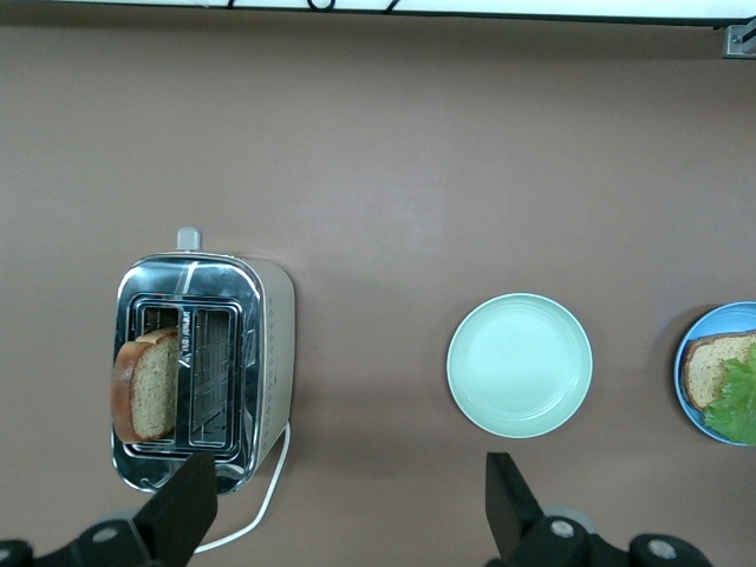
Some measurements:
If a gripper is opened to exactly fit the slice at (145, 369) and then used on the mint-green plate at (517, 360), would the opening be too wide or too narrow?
Too narrow
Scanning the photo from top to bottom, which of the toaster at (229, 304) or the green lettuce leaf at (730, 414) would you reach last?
The green lettuce leaf
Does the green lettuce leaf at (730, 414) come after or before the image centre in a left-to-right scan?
After
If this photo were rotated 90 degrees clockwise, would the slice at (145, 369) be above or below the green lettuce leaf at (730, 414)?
Above
